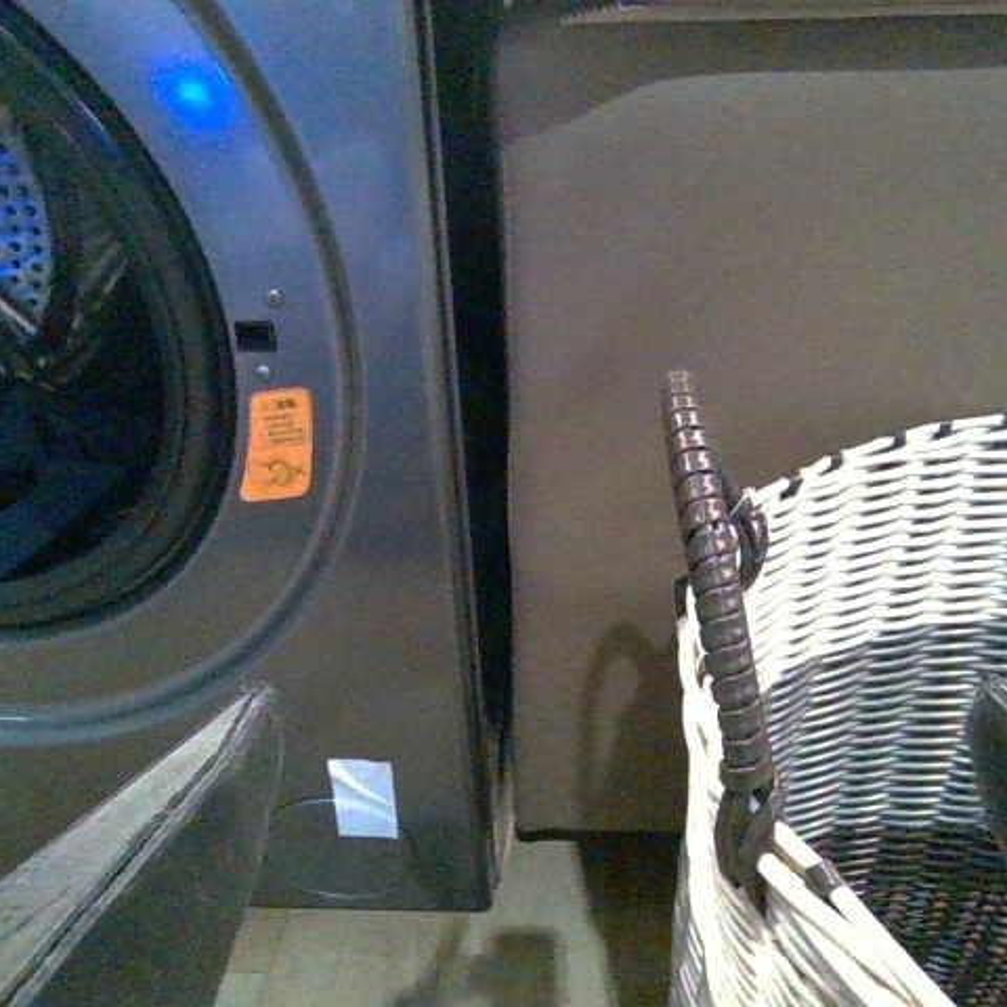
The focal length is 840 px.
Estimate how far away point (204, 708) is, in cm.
50.2
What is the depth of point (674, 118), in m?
0.347
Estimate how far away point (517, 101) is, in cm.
35.0
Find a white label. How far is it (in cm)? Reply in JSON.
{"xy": [361, 785], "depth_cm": 53.0}
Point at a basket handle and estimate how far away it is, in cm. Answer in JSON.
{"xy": [726, 536], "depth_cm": 20.6}
